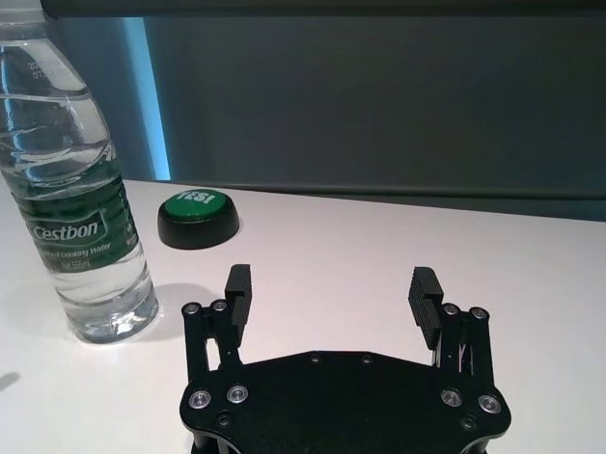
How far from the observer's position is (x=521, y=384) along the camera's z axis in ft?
0.78

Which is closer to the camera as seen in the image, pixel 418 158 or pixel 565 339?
pixel 565 339

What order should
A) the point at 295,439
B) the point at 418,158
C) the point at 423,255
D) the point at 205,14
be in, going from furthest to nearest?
the point at 418,158, the point at 205,14, the point at 423,255, the point at 295,439

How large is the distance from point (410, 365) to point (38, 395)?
9.66 inches

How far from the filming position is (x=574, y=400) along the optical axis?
0.750 feet

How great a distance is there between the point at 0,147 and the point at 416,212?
0.38 m

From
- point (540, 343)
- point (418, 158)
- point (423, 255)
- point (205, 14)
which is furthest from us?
point (418, 158)

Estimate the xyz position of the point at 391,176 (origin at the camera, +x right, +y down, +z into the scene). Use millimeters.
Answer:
(177, -100, 761)

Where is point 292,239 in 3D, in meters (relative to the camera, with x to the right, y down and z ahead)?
(-0.010, 0.013, 0.393)

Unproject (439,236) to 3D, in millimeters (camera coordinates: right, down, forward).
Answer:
(141, 10, 391)

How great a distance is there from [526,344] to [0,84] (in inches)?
14.05

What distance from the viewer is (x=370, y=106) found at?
69.2 cm

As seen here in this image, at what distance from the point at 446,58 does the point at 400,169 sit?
0.21 meters

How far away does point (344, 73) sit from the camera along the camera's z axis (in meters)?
0.67

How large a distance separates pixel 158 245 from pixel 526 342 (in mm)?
336

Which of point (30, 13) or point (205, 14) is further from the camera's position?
point (205, 14)

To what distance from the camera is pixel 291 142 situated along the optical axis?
2.476 ft

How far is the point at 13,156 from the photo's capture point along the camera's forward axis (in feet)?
0.67

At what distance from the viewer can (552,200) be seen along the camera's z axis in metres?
0.74

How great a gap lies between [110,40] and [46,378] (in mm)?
649

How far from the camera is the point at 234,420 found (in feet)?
0.31

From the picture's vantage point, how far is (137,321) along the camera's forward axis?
0.28m
